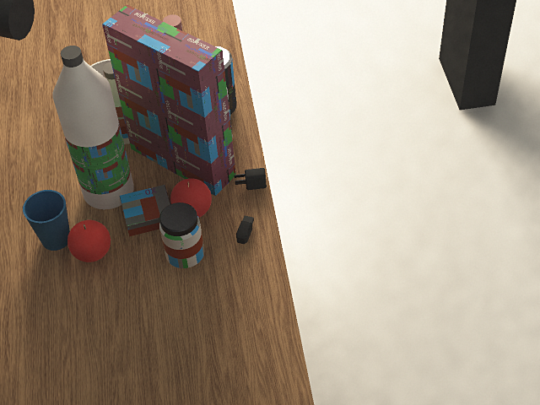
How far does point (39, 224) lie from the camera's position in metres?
1.460

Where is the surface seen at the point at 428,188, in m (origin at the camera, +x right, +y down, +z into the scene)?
(0.454, -0.040, 2.692)

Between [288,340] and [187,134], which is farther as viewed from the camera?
[187,134]

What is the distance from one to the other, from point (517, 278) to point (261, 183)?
115.0cm

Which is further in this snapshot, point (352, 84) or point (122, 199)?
point (352, 84)

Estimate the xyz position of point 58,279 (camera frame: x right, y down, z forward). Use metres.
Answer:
(-0.336, 0.123, 1.493)

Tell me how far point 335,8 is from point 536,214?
1.055m

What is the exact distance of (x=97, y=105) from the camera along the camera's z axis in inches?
55.35

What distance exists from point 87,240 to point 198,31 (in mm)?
578

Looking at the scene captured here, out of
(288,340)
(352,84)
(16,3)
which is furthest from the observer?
(352,84)

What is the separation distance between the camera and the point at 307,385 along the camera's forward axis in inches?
53.39

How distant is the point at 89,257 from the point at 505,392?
122.9 centimetres

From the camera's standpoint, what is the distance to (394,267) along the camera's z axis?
2524mm

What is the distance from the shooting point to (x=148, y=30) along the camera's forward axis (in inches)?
56.27

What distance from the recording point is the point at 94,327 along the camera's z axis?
143.3 cm

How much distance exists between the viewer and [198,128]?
4.837 ft

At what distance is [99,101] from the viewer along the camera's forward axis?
1.406 m
